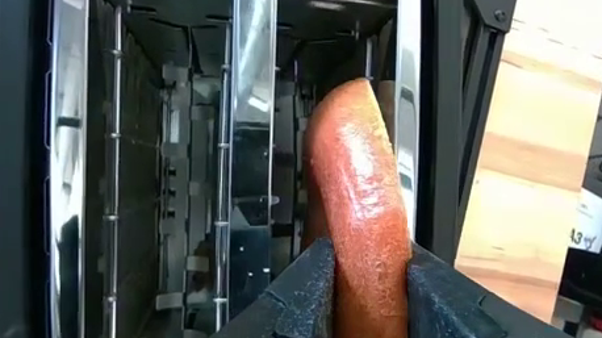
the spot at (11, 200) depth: 105 mm
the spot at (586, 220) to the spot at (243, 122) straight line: 1382 mm
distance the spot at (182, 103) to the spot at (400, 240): 169 mm
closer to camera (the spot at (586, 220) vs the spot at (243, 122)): the spot at (243, 122)
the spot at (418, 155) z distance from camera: 130 mm
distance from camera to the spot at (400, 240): 93 mm
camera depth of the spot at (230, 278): 112 mm
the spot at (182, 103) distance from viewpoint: 231 mm
